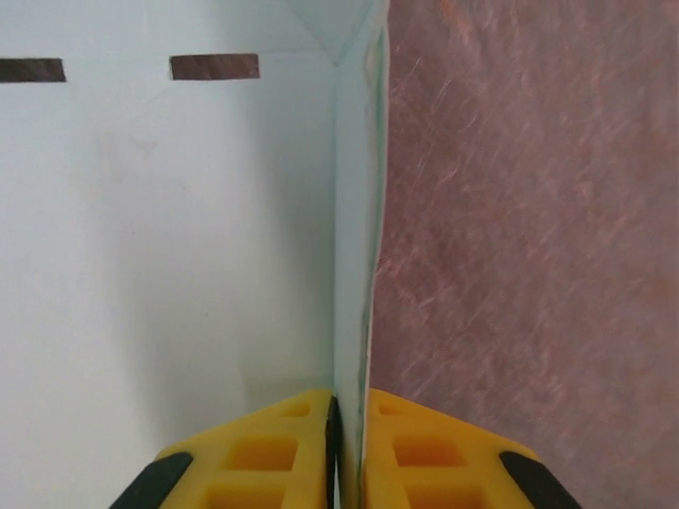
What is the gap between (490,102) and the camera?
0.682 feet

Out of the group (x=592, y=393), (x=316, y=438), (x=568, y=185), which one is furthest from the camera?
(x=592, y=393)

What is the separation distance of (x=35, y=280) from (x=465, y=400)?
21.0cm

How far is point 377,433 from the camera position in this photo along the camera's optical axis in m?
0.069

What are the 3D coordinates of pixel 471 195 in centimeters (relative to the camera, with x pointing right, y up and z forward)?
(6.5, 2.8, 21.1)

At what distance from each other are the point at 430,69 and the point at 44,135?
0.148 m

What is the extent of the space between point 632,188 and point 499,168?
16.1 cm

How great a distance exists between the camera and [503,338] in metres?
0.245

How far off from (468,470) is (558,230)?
0.237 m

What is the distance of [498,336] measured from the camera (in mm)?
242

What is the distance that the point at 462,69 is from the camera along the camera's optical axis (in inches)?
7.63

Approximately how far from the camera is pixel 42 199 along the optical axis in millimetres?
111

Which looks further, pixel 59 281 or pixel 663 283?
pixel 663 283

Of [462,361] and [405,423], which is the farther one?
[462,361]

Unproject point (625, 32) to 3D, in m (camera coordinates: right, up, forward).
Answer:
(0.184, 0.143, 0.268)

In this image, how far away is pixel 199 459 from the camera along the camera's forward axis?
0.062 meters

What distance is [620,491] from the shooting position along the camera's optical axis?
0.389 m

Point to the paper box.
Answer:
(159,233)
